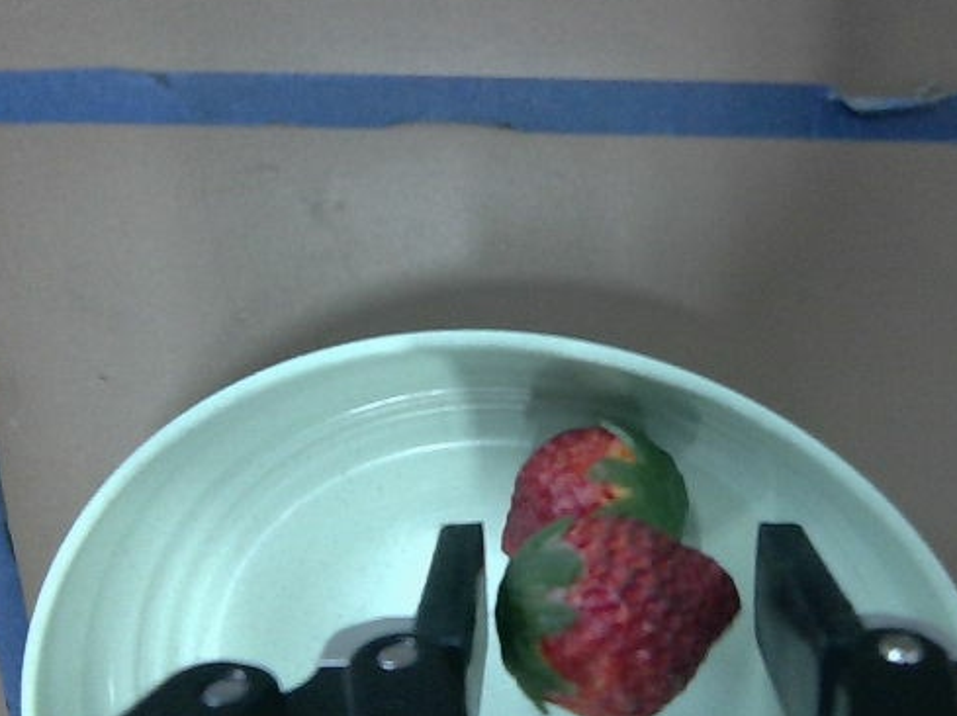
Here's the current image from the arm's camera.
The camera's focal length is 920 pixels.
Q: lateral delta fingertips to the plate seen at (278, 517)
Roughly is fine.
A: About 3 inches to the left, I think.
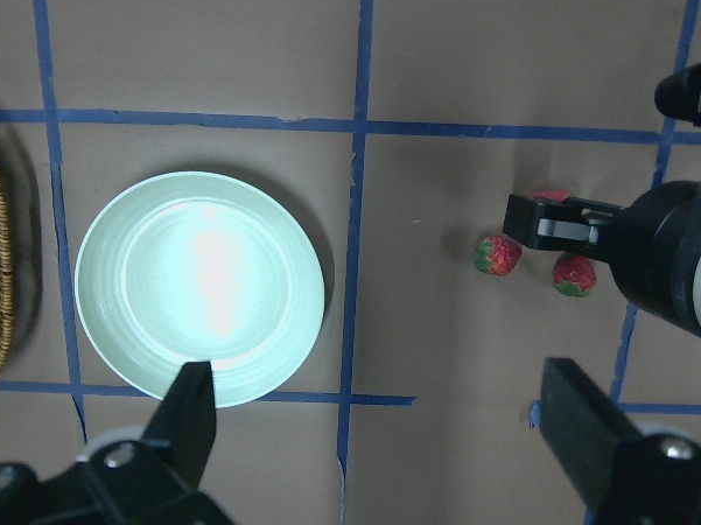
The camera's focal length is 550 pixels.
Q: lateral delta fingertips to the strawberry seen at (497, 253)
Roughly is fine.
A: About 4 inches to the right, I think.
